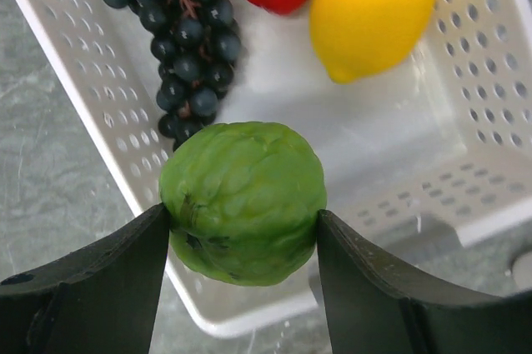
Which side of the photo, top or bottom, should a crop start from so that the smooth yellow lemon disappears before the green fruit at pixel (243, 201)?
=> Top
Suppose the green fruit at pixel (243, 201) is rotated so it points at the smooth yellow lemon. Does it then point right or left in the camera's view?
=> Right
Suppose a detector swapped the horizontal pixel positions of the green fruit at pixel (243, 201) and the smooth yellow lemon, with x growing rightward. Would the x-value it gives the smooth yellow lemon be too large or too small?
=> Too small
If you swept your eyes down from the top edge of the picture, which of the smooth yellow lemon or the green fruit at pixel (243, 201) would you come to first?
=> The smooth yellow lemon
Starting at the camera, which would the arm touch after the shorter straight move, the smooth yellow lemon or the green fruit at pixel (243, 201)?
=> The green fruit
